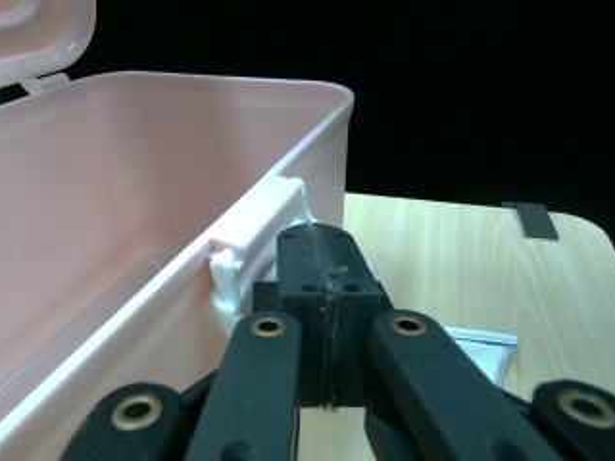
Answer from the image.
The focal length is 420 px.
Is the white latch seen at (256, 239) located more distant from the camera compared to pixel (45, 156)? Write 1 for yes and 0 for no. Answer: 0
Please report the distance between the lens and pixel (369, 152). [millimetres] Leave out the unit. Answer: 830
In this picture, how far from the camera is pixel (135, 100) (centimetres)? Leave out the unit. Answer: 23.6
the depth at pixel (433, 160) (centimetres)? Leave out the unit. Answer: 80.1
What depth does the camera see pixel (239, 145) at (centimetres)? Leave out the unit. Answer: 22.5
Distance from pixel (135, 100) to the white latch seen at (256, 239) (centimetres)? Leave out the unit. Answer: 19.1
